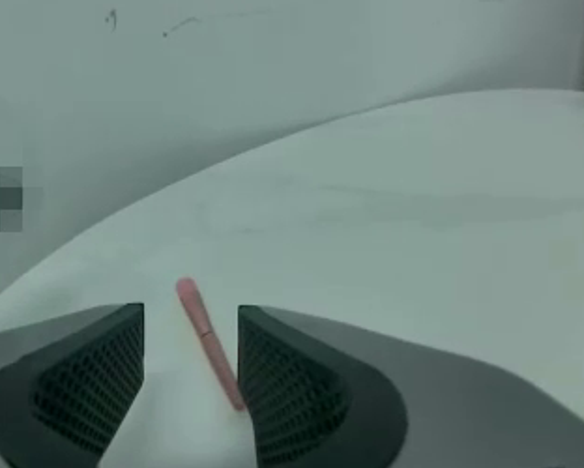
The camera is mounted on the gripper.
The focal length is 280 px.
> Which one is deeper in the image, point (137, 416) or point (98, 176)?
It would be point (98, 176).
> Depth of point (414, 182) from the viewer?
It's about 30.6 cm away.
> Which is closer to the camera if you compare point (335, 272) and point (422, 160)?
Point (335, 272) is the nearer one.
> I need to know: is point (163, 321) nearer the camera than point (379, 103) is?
Yep
